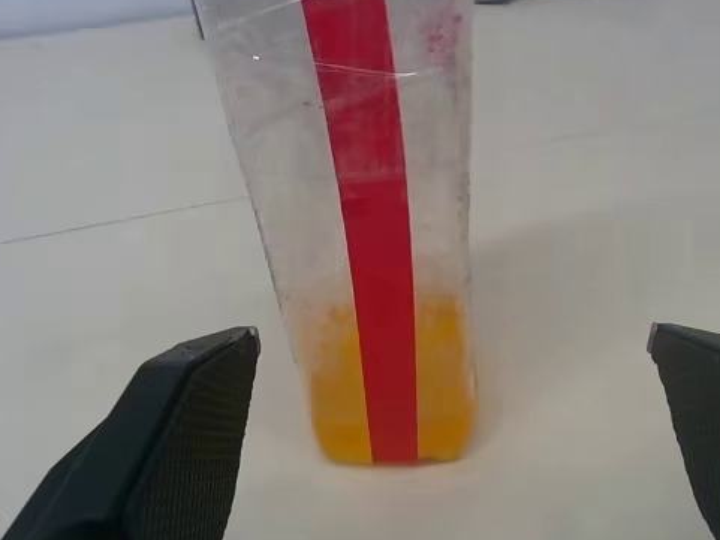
foreground pick, the spot at pixel [713, 403] vs the spot at pixel [442, 33] ... the spot at pixel [713, 403]
foreground pick, the spot at pixel [234, 8] vs the spot at pixel [294, 270] ... the spot at pixel [234, 8]
foreground pick, the spot at pixel [325, 74] vs the spot at pixel [577, 506] ... the spot at pixel [325, 74]
straight-line distance the spot at pixel [294, 270] to the spot at pixel [577, 506] ... 84mm
camera-to-spot at pixel [512, 389] distance ... 160mm
spatial distance the spot at pixel [234, 8] to the spot at pixel [713, 403] ... 98mm
